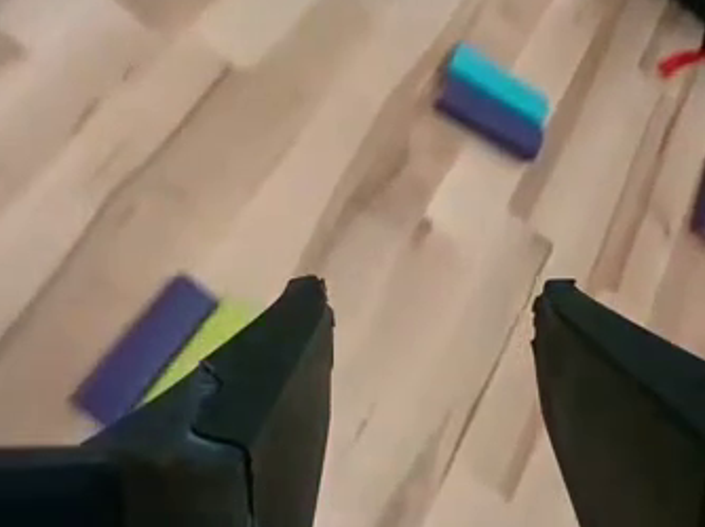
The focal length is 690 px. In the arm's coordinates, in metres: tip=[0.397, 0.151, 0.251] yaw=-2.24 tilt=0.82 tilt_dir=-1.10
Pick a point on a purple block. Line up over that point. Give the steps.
Purple block: pixel (148, 344)
Spot straight below the gripper: (181, 408)
Error right in the image ≈ -0.020 m
Error up in the image ≈ 0.027 m
Image right, in the arm's axes = (cos(yaw), sin(yaw)) = (cos(-2.24), sin(-2.24)) = (-0.620, -0.784)
Image up, in the arm's axes = (-sin(yaw), cos(yaw)) = (0.784, -0.620)
Move = error right * image right + error up * image up = -0.020 * (-0.620, -0.784) + 0.027 * (0.784, -0.620) = (0.034, -0.001) m
New position = tip + move = (0.397, 0.151) + (0.034, -0.001) = (0.431, 0.150) m
Distance to move = sqrt(0.034^2 + (-0.001)^2) = 0.034 m
Lined up to begin with (within 0.02 m)? 0.034 >= 0.02, so no
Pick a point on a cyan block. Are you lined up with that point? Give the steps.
Cyan block: pixel (473, 68)
Spot straight below the gripper: (181, 408)
Error right in the image ≈ 0.163 m
Error up in the image ≈ 0.214 m
Image right, in the arm's axes = (cos(yaw), sin(yaw)) = (cos(-2.24), sin(-2.24)) = (-0.620, -0.784)
Image up, in the arm's axes = (-sin(yaw), cos(yaw)) = (0.784, -0.620)
Move = error right * image right + error up * image up = 0.163 * (-0.620, -0.784) + 0.214 * (0.784, -0.620) = (0.067, -0.260) m
New position = tip + move = (0.397, 0.151) + (0.067, -0.260) = (0.464, -0.109) m
Distance to move = sqrt(0.067^2 + (-0.260)^2) = 0.268 m
Lined up (within 0.02 m)? 0.268 >= 0.02, so no
